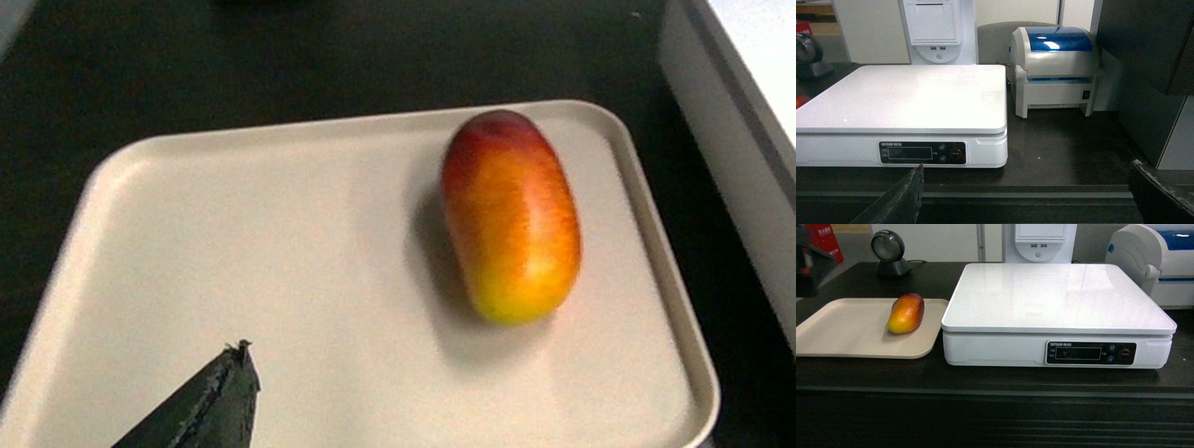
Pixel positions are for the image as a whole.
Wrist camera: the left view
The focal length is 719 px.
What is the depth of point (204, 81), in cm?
47.5
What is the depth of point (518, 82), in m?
0.46
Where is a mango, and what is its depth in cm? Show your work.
Location: (511, 215)
Opposite edges: (451, 234), (573, 197)
Size in pixels = sqrt((573 - 451)**2 + (234 - 197)**2) = 127 px
True size ~ 5.8 cm
Depth = focal length * true size / size in pixels = 719 * 5.8 / 127 = 32.8 cm
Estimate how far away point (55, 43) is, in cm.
51.4
